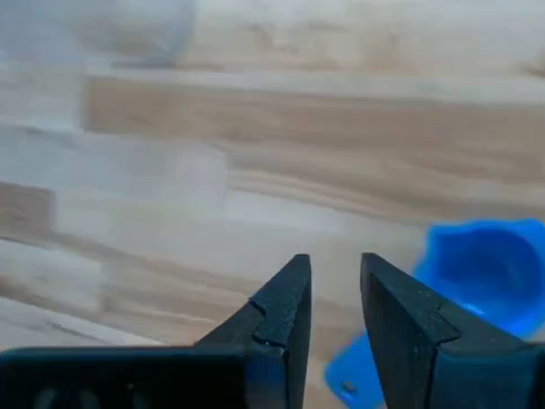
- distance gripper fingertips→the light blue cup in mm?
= 94
